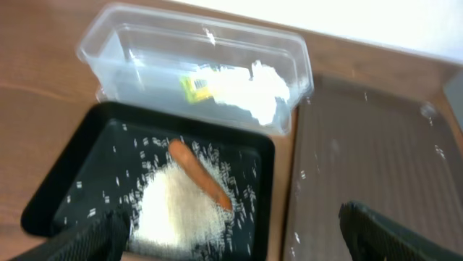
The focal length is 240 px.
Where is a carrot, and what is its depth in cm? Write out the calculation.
Pixel: (182, 154)
Endpoints: (170, 141), (229, 210)
Size in pixels = sqrt((229 - 170)^2 + (210 - 141)^2) = 91 px
Physical size ≈ 12.5 cm
Depth = focal length * physical size / size in pixels = 240 * 12.5 / 91 = 33.0 cm
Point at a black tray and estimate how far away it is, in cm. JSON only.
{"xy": [100, 154], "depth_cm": 33.2}
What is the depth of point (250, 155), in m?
0.368
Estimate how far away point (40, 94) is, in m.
0.378
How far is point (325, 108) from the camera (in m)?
0.448
